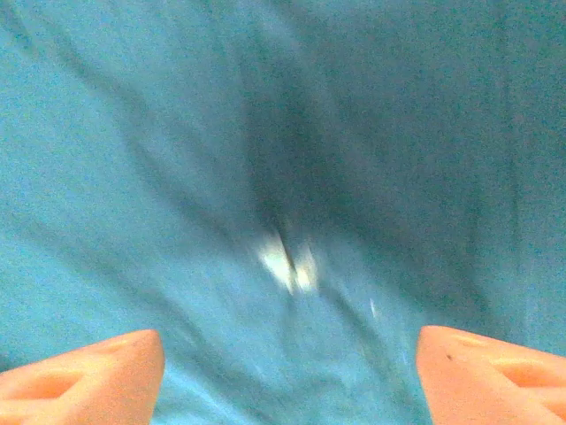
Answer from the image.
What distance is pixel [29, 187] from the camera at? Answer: 15.8 centimetres, roughly.
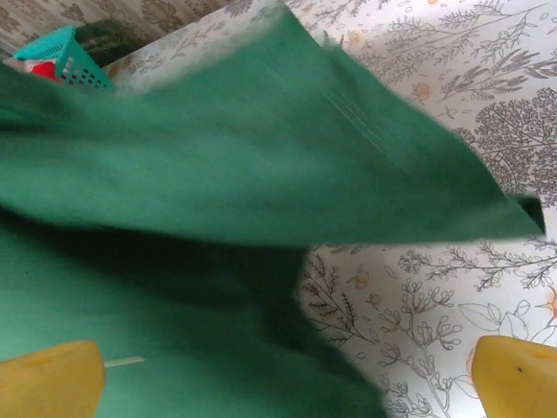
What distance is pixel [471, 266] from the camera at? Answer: 24.7 centimetres, roughly.
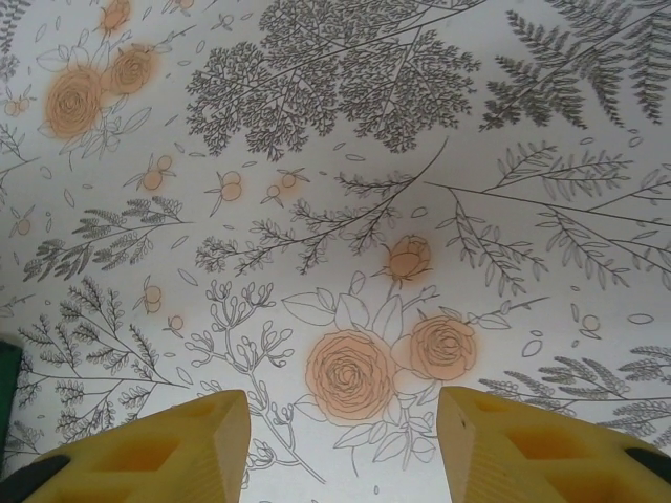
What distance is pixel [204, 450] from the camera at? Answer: 6.5 centimetres, roughly.
